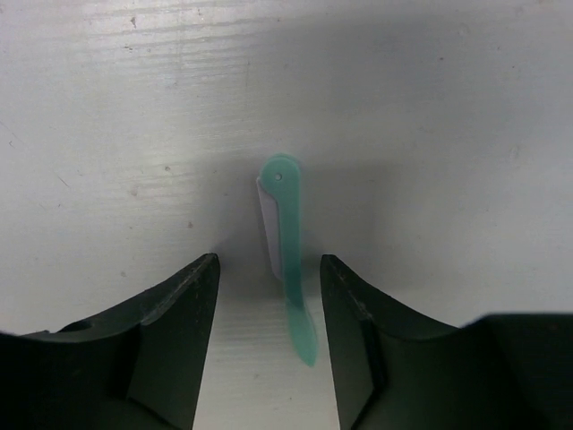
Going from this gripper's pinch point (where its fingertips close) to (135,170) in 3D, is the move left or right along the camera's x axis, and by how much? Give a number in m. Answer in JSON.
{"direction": "left", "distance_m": 0.050}

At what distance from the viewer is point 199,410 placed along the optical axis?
186 mm

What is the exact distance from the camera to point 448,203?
0.139 m

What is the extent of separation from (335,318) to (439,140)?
75 millimetres

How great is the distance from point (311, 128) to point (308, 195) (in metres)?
0.026

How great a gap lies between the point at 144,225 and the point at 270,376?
0.325 ft

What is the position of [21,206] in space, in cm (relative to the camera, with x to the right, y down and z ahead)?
(-10.2, -0.5, 13.5)

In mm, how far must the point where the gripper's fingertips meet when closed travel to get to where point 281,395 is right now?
82

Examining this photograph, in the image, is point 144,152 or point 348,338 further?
point 144,152

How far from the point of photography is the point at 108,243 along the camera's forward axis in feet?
0.468

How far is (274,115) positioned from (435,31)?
59mm

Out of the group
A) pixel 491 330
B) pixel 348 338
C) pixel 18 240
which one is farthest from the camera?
pixel 18 240

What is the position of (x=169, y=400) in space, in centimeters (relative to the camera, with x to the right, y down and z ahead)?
(-2.8, 4.4, 8.5)

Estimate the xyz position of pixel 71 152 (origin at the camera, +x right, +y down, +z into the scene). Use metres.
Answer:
(-0.077, -0.025, 0.127)

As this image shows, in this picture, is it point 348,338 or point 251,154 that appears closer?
point 348,338

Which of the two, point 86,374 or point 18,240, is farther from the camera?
point 18,240

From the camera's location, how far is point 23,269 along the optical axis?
0.147 m

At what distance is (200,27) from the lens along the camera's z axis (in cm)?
11.1

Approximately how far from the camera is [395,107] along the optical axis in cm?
12.3

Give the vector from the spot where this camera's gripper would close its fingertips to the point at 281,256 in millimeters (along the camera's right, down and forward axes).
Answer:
(5, -2, -3)

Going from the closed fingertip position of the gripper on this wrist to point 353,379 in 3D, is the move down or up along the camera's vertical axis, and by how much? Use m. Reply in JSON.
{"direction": "down", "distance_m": 0.020}

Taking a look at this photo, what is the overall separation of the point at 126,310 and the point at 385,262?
10.5 cm

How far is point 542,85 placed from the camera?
4.76 inches

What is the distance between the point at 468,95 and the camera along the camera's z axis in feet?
0.400

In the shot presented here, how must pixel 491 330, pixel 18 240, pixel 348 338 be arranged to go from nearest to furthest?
1. pixel 491 330
2. pixel 348 338
3. pixel 18 240

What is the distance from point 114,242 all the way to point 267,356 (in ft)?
0.292

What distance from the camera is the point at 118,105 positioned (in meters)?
0.120
